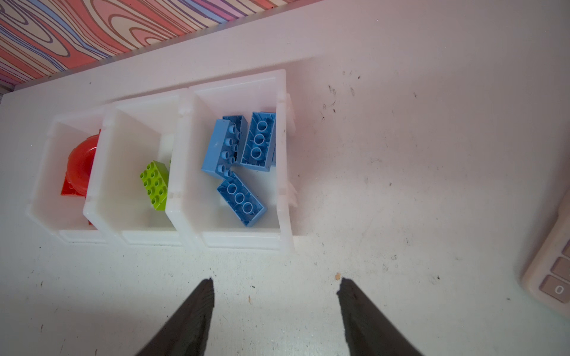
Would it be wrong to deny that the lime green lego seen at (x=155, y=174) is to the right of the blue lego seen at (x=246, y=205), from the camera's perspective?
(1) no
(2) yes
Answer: 1
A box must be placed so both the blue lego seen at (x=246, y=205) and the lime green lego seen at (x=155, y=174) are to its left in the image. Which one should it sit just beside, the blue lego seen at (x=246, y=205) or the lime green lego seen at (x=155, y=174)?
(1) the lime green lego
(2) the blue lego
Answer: 2
